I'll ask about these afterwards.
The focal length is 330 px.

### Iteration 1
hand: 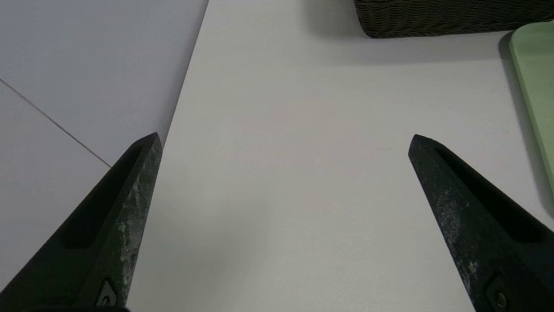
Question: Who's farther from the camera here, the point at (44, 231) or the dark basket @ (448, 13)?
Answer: the dark basket @ (448, 13)

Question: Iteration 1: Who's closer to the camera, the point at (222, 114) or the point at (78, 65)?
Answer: the point at (78, 65)


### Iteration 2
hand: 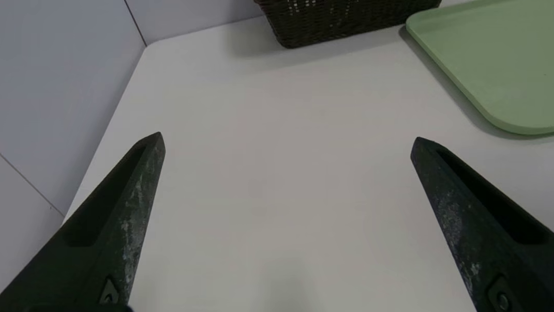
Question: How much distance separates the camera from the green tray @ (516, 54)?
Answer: 0.378 meters

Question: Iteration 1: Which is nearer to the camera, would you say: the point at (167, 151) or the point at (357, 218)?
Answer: the point at (357, 218)

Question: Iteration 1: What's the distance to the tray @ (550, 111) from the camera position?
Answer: 0.371 meters

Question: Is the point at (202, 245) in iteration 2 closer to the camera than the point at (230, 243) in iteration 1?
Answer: yes

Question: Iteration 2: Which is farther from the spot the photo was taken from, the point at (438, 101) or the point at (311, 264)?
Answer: the point at (438, 101)

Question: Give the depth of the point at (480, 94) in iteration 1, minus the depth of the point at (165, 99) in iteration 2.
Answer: -0.069 meters

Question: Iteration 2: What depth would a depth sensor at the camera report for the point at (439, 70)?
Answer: 0.390 meters

